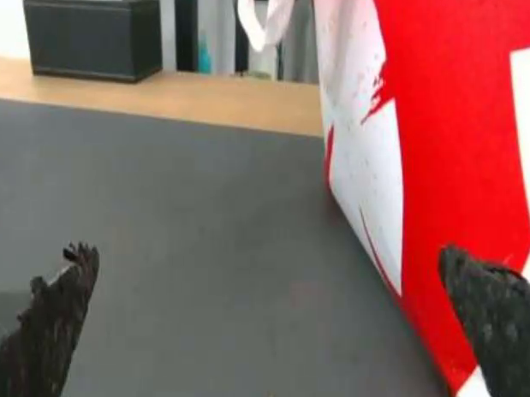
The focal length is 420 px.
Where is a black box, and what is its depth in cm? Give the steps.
Pixel: (88, 39)
Opposite edges: (28, 36), (161, 40)
Apparent size = √((161 - 28)² + (40 - 36)²) = 133 px
Physical size ≈ 22.9 cm
Depth = focal length × physical size / apparent size = 420 × 22.9 / 133 = 72.3 cm
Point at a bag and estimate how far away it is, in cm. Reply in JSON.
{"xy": [485, 75], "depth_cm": 14.2}
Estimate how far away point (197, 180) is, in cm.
42.1
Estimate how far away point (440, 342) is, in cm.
18.1
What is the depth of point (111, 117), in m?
0.560
